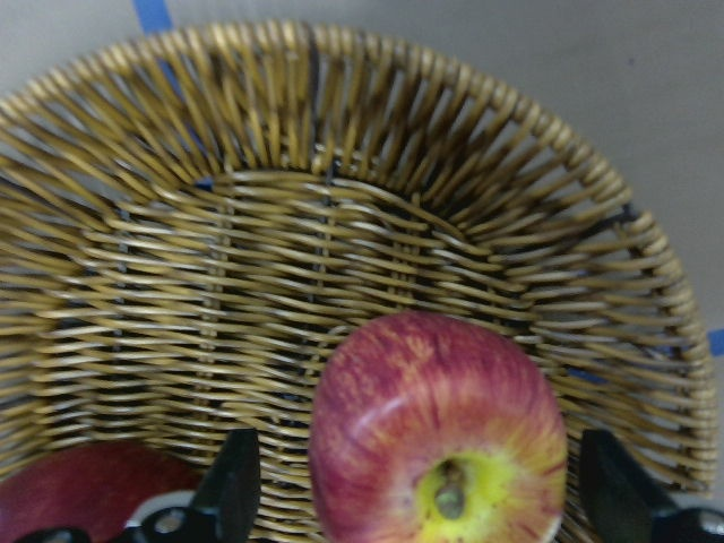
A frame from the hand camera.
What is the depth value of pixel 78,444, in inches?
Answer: roughly 7.6 in
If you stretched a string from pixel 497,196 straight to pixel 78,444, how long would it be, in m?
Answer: roughly 0.171 m
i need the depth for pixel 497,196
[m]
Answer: roughly 0.158 m
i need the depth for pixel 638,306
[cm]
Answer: roughly 15.2 cm
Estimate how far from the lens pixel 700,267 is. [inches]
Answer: roughly 7.2 in
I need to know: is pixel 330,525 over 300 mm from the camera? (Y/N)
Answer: N
